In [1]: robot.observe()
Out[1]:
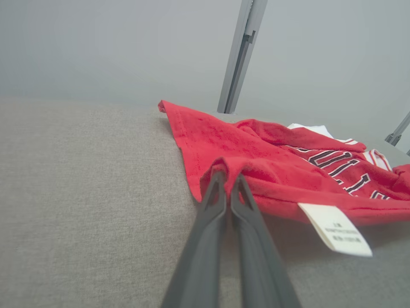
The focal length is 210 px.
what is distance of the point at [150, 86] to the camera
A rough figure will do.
61 cm
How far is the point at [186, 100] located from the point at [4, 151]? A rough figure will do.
49 cm
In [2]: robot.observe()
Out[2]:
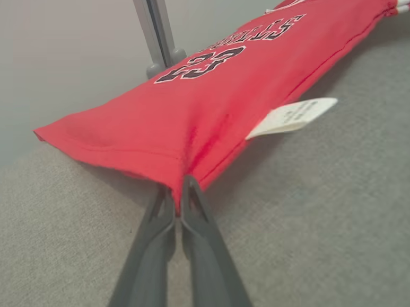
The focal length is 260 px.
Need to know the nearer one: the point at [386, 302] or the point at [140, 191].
the point at [386, 302]
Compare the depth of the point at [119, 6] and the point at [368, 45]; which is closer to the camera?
the point at [368, 45]
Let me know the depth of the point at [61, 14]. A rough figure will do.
41 cm
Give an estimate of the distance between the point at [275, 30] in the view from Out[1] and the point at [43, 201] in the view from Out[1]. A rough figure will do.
66 cm
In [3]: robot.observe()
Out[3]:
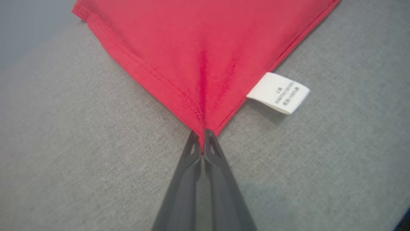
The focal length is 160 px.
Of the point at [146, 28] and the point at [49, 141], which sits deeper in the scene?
the point at [146, 28]
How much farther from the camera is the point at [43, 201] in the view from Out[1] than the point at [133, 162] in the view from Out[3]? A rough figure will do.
7 cm
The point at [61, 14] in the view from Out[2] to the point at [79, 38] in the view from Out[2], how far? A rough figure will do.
5 cm
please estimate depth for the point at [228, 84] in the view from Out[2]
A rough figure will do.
19 cm
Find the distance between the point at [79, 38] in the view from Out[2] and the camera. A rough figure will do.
45 cm
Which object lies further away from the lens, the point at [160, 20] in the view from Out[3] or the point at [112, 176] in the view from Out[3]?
the point at [160, 20] in the view from Out[3]
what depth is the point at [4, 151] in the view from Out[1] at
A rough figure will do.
22 cm
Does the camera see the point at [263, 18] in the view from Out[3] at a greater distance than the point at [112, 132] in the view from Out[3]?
yes
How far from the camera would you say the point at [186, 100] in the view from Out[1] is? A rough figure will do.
66 cm
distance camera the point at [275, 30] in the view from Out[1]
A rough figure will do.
59 cm
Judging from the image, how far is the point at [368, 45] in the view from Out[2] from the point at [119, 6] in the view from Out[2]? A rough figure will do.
42 cm
